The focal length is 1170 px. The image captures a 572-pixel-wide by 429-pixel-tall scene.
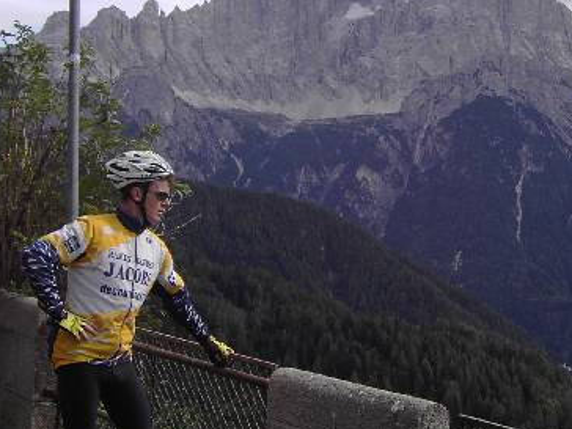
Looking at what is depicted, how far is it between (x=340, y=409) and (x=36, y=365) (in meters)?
3.79

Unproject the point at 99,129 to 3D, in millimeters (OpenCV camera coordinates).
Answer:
(-1758, -814, 11334)

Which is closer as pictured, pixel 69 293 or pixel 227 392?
pixel 69 293

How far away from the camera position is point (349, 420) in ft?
20.7

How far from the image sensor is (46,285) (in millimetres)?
6269

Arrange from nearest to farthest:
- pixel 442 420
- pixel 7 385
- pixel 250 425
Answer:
1. pixel 442 420
2. pixel 250 425
3. pixel 7 385

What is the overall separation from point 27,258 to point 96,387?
0.85 m

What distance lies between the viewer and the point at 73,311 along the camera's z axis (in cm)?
664

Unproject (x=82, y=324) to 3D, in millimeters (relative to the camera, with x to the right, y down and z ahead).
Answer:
(-1091, 587, 6557)

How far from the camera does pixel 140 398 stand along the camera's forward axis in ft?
22.5

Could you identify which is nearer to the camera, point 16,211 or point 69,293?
point 69,293

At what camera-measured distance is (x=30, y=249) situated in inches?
252

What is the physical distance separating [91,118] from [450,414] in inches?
248

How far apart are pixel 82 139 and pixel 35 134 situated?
1.98 feet

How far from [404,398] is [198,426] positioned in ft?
10.7

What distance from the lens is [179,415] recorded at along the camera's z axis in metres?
9.18

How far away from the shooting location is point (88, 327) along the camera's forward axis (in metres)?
6.61

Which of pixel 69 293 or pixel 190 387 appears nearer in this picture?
pixel 69 293

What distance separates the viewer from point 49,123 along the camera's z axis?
1132cm

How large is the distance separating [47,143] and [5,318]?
1.73m

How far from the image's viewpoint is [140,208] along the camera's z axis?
6671 millimetres

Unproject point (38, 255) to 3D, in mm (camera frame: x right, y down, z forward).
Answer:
(-1287, 206, 6345)

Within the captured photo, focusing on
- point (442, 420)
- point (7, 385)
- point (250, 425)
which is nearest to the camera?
point (442, 420)
